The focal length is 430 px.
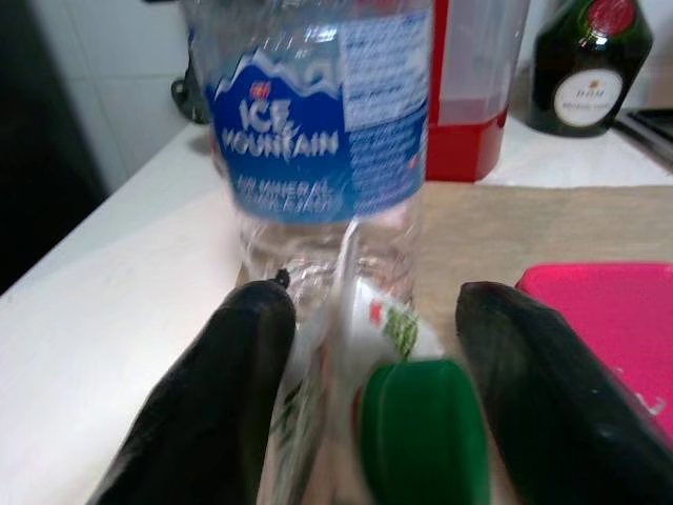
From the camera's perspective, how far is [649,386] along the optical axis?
0.12 metres

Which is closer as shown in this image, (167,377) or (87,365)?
(167,377)

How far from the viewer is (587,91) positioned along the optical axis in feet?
1.24

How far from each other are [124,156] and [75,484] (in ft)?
1.62

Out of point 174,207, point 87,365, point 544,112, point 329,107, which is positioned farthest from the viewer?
point 544,112

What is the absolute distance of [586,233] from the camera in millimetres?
282

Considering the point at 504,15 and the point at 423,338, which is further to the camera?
the point at 504,15

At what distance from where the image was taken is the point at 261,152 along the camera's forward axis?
0.10m

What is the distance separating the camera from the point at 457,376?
0.09 m

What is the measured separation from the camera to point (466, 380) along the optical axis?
86 millimetres

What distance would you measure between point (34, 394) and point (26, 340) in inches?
1.64

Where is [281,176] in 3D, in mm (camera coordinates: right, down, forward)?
(-13, -18, 101)

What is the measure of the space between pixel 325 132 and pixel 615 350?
0.11 meters

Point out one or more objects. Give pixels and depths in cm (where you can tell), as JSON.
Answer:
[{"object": "green cap", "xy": [420, 426], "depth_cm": 8.0}, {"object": "clear water bottle", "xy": [325, 136]}]

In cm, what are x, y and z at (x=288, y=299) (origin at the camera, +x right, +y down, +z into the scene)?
(-1.2, 1.1, 10.1)

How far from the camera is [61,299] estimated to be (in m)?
0.25

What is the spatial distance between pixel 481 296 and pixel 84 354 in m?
0.20

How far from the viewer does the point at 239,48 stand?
8.9 cm
